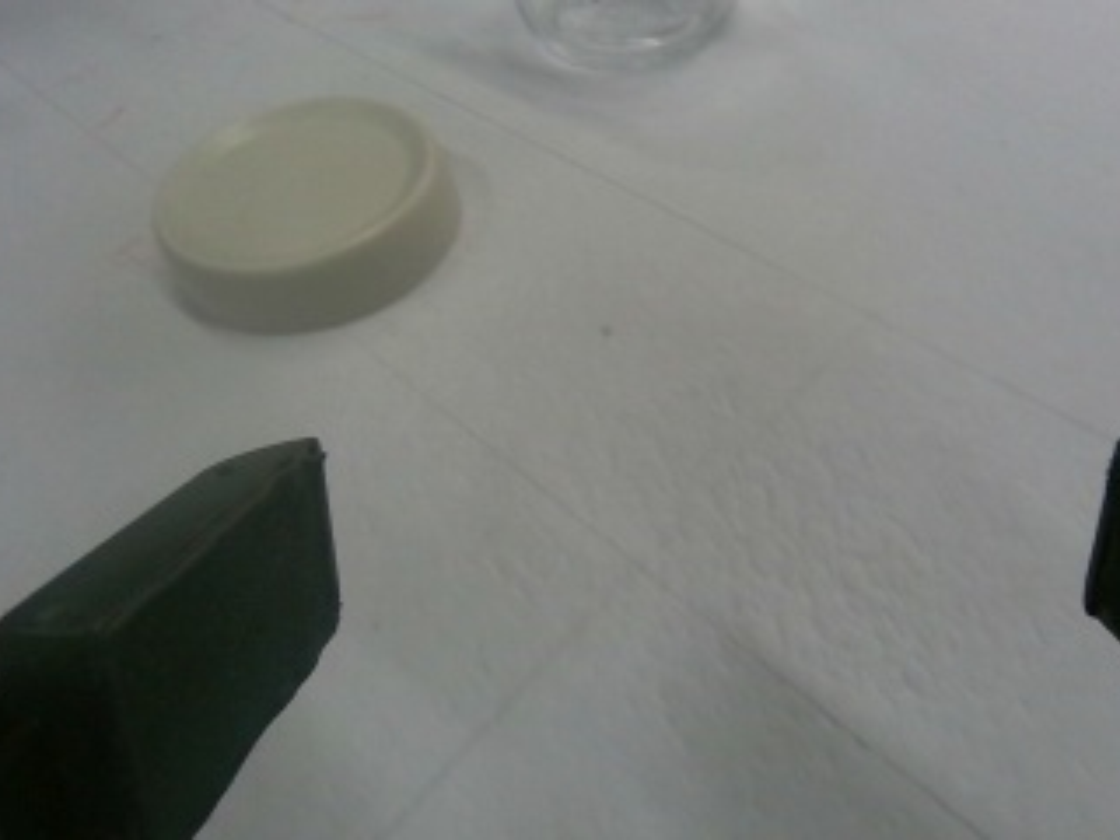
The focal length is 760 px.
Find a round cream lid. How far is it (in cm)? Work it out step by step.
Pixel: (309, 211)
Opposite edges: (173, 267), (448, 163)
Size in pixels = sqrt((448 - 173)^2 + (267 - 163)^2) = 294 px
Actual size ≈ 7.9 cm
Depth = focal length * actual size / size in pixels = 760 * 7.9 / 294 = 20.4 cm
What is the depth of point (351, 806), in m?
0.139
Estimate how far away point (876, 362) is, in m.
0.194
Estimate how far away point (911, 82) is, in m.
0.264
